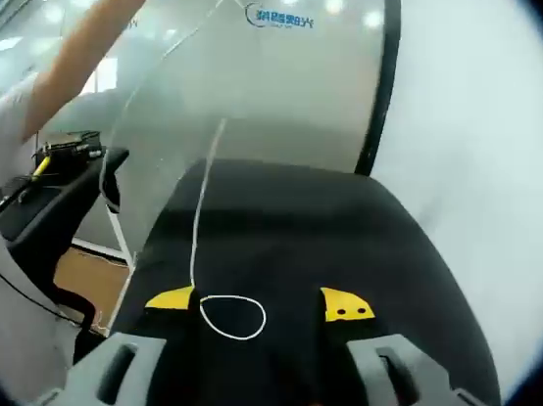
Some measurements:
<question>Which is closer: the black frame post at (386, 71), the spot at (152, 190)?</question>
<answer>black frame post at (386, 71)</answer>
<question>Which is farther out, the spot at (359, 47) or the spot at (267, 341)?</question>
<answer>spot at (359, 47)</answer>
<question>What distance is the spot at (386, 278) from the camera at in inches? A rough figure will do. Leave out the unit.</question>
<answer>13</answer>
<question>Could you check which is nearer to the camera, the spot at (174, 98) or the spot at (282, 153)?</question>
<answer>spot at (174, 98)</answer>
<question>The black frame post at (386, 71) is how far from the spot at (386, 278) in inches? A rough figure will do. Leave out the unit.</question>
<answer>29</answer>
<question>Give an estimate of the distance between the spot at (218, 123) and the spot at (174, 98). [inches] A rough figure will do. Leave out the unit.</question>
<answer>8</answer>
